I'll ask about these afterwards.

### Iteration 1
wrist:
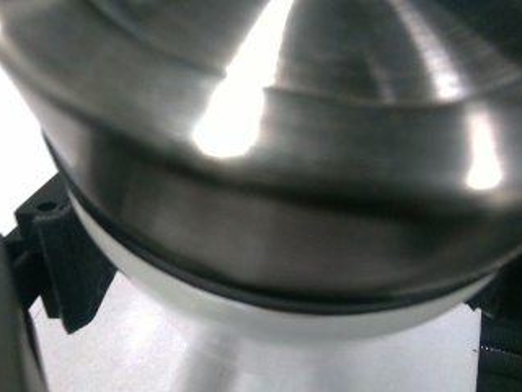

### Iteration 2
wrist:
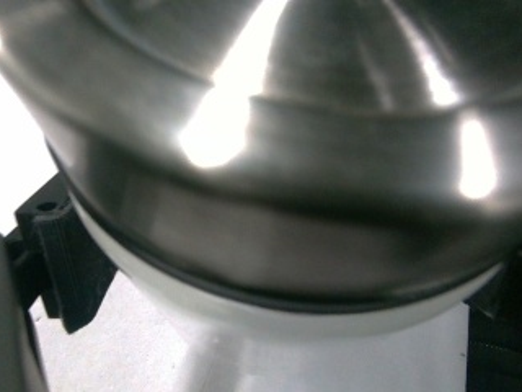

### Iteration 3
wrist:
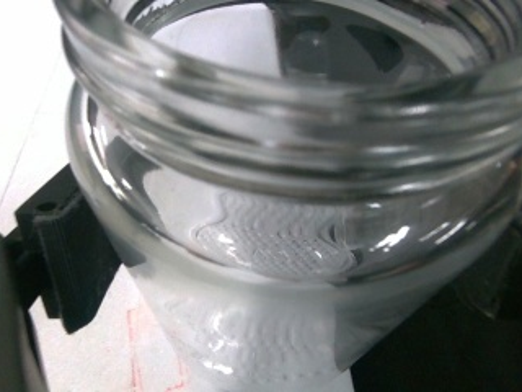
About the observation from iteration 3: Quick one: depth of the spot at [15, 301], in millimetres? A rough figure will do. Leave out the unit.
56

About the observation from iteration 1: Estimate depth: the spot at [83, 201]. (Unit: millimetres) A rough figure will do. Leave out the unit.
79

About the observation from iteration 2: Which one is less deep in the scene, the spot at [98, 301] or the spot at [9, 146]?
spot at [98, 301]

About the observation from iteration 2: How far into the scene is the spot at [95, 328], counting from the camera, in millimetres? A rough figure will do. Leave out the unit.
162

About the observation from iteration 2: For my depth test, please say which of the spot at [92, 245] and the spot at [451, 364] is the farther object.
spot at [451, 364]

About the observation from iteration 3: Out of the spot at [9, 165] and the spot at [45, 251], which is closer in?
spot at [45, 251]

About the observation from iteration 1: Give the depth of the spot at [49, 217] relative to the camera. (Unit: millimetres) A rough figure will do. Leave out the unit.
71

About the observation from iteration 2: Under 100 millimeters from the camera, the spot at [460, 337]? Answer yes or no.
no

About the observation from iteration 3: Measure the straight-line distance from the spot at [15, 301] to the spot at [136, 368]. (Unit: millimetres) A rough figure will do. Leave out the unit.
138

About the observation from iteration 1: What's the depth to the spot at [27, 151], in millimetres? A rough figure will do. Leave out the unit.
215

